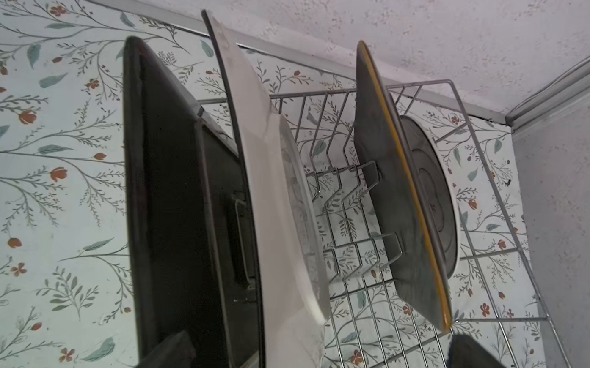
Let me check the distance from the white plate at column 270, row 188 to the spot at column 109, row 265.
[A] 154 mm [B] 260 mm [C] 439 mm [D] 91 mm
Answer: B
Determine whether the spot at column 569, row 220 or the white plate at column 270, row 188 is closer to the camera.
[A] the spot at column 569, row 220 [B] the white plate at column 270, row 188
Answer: B
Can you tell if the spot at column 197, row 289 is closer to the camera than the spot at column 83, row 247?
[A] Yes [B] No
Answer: A
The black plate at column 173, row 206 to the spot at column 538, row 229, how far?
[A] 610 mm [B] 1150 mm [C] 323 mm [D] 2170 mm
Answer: A
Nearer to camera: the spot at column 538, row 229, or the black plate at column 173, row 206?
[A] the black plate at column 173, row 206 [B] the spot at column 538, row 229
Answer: A
